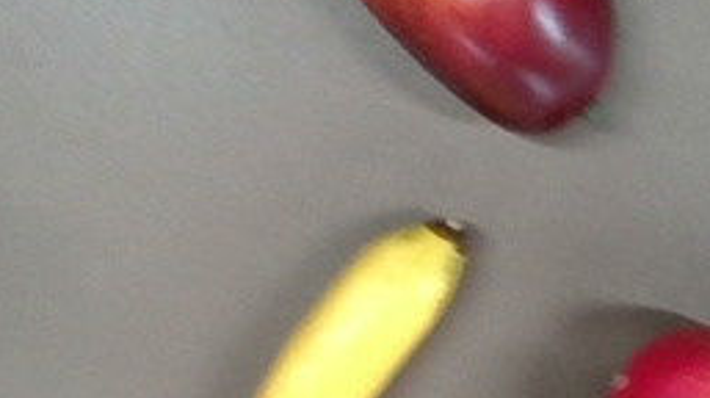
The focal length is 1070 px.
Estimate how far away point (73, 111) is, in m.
0.40
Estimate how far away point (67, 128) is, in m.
0.40
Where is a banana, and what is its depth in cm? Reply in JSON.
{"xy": [382, 305], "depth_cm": 36.9}
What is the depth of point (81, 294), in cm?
41.2
